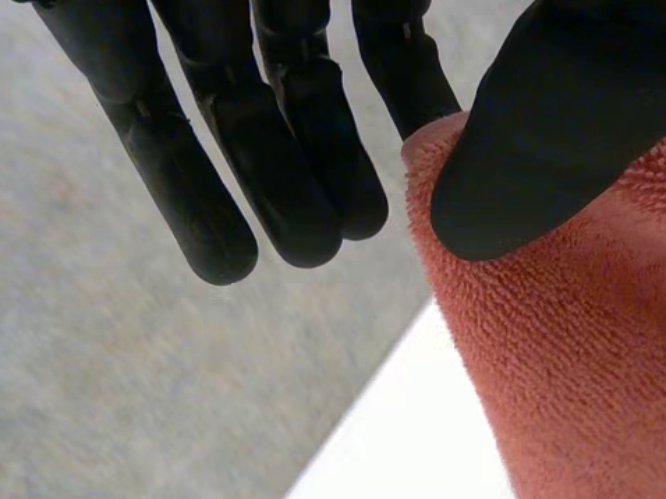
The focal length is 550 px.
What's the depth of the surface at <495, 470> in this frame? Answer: 0.374 metres
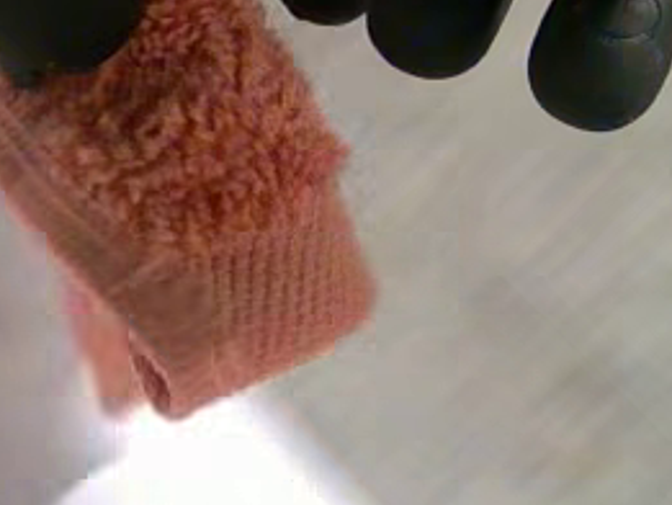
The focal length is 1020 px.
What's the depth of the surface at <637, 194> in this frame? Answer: 0.559 metres
